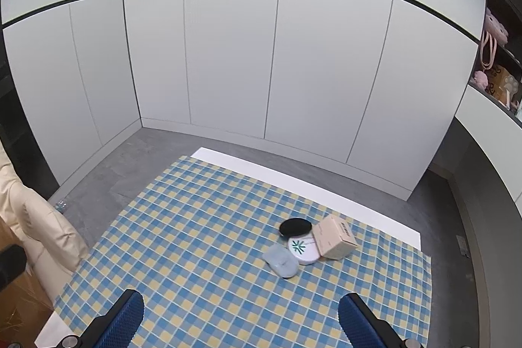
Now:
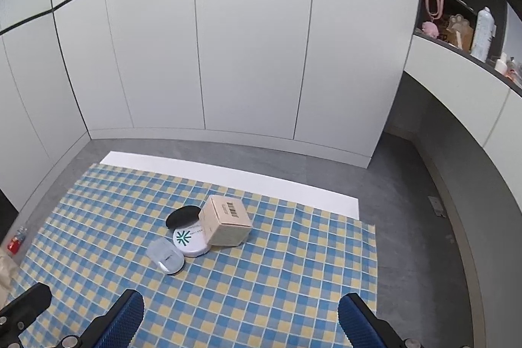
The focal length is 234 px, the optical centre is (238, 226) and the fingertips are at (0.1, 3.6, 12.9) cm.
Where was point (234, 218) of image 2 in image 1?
[348, 237]
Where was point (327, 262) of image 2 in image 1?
[401, 282]
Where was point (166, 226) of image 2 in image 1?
[279, 233]
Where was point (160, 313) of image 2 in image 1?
[275, 312]
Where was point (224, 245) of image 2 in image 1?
[330, 258]
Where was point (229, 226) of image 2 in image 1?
[346, 244]
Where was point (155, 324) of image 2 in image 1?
[270, 322]
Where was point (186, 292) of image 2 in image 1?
[299, 295]
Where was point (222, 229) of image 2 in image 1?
[341, 245]
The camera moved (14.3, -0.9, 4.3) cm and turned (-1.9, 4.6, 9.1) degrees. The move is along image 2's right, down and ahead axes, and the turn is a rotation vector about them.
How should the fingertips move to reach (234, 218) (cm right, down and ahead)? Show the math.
In image 1: (348, 237)
Lens distortion: too large to triangulate
Depth ≈ 29.1 cm
Right of the camera = (x - centre x) × depth / focal length = (234 - 238) × 29.1 / 234 = -0.5 cm
Down from the camera = (y - centre y) × depth / focal length = (218 - 226) × 29.1 / 234 = -1.0 cm
Offset = (right, down, depth) - fingertips = (-0.5, -1.0, 29.1) - (0.1, 3.6, 12.9) = (-0.6, -4.6, 16.2) cm
Is that point where the fingertips would close? no
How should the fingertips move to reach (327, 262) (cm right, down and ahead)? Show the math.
In image 1: (401, 282)
Lens distortion: too large to triangulate
Depth ≈ 31.0 cm
Right of the camera ≈ 12.6 cm
Down from the camera ≈ 5.1 cm
Offset = (right, down, depth) - fingertips = (12.6, 5.1, 31.0) - (0.1, 3.6, 12.9) = (12.5, 1.5, 18.1) cm
Is that point where the fingertips would close? no
